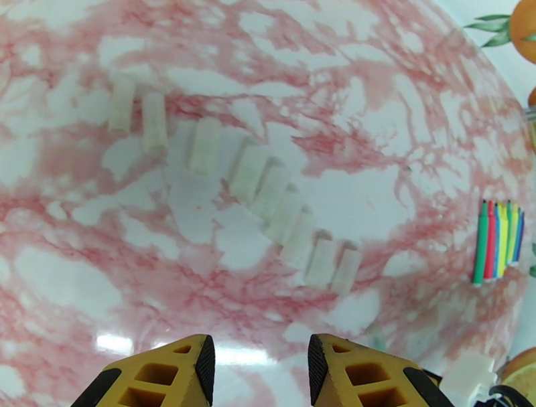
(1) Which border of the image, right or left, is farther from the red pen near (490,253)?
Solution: left
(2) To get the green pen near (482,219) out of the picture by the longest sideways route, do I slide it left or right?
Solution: left
